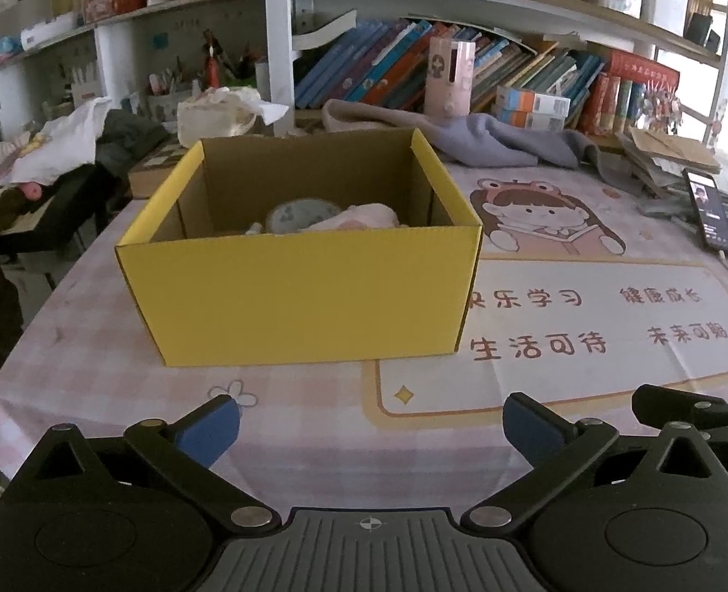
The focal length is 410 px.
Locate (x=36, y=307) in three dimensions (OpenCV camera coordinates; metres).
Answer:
(-1.096, 0.036, 1.033)

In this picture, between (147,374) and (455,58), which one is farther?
(455,58)

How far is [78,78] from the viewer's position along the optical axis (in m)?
0.711

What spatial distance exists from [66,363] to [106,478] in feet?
1.096

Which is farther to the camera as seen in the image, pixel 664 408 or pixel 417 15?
pixel 417 15

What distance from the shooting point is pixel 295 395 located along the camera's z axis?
0.295 metres

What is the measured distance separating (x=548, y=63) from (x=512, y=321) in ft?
2.133

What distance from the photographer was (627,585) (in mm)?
37

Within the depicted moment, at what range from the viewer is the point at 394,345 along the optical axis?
313 mm

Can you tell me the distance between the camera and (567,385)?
11.86 inches

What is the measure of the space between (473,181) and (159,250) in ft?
1.622

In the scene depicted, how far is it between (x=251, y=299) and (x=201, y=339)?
60 mm

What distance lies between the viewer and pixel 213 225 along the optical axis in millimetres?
461

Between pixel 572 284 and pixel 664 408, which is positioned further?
pixel 572 284

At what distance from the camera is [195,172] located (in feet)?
1.254

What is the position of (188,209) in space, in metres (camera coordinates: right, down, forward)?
(-0.173, -0.085, 0.368)

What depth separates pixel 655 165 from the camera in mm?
558

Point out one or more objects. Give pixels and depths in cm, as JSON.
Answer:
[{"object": "yellow box", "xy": [300, 250], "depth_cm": 24.9}, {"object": "pink cloth", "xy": [360, 217], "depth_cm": 31.4}]
